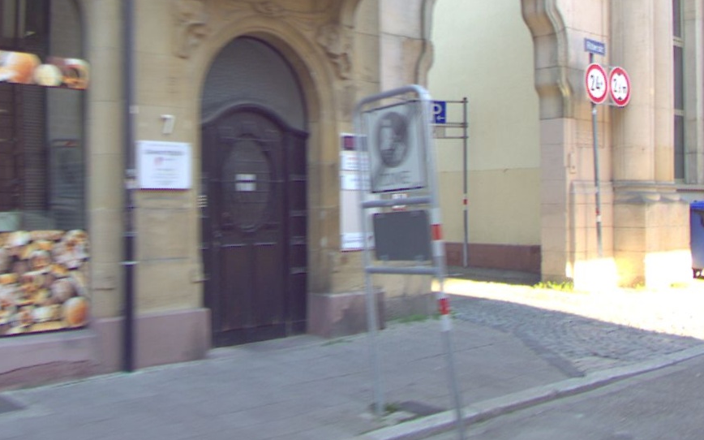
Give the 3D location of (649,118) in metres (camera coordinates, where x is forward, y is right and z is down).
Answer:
(13.48, 4.56, -1.54)

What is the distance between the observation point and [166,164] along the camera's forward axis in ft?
22.8

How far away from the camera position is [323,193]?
28.0ft

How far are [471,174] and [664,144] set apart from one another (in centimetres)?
320

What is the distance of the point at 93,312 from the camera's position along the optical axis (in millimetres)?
6584

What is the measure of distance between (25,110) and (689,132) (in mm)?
12558

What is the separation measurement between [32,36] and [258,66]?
2671mm

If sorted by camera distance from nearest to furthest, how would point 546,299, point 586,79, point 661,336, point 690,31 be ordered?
1. point 661,336
2. point 546,299
3. point 586,79
4. point 690,31

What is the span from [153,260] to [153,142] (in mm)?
996

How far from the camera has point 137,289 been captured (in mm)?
6592

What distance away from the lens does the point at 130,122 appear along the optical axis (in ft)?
21.3

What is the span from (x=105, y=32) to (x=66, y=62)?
412mm

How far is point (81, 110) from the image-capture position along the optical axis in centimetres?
670

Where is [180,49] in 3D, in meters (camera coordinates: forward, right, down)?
(7.01, -1.53, -1.47)

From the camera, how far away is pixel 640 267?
527 inches

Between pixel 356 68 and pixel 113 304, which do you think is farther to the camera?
pixel 356 68

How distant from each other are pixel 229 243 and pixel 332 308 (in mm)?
1300

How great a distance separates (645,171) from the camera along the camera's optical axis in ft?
44.2

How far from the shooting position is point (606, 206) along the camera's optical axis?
43.7 ft

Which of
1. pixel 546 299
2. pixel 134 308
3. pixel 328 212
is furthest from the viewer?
pixel 546 299

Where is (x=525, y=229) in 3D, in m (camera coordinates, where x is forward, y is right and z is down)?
(14.80, 2.96, 0.15)

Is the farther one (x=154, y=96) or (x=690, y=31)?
(x=690, y=31)

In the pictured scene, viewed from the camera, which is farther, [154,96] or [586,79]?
[586,79]
